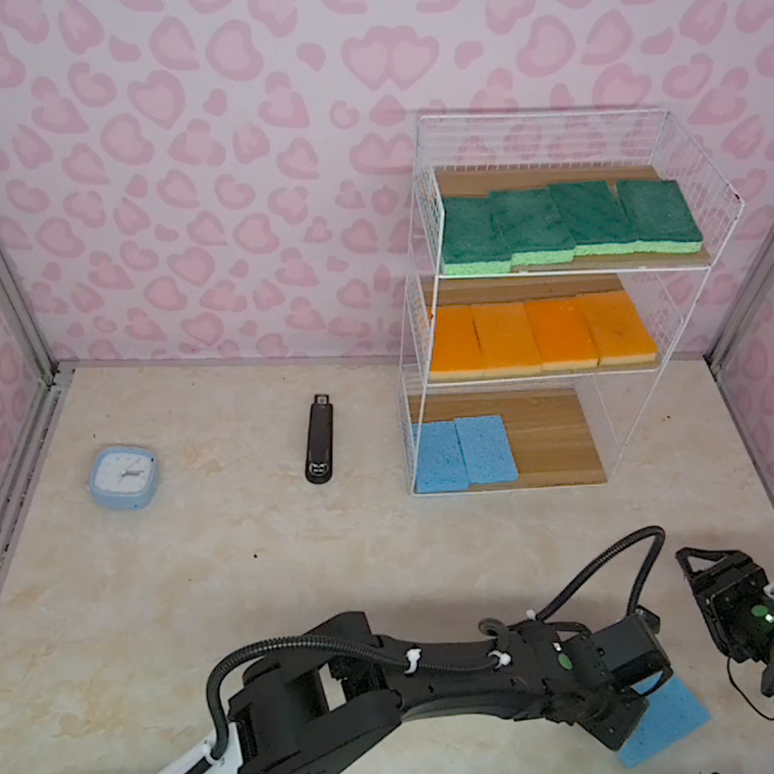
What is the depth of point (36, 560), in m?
1.004
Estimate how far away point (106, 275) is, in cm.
112.6
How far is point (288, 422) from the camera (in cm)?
115.5
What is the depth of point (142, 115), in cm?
93.8
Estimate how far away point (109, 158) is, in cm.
97.9
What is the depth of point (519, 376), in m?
0.875
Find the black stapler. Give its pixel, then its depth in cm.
(320, 416), 113.9 cm
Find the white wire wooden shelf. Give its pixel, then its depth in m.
(558, 262), 0.741 m
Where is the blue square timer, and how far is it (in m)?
(122, 478), 1.038 m
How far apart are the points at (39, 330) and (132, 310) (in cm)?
16.8
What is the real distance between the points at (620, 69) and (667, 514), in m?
0.614
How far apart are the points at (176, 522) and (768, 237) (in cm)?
99.3
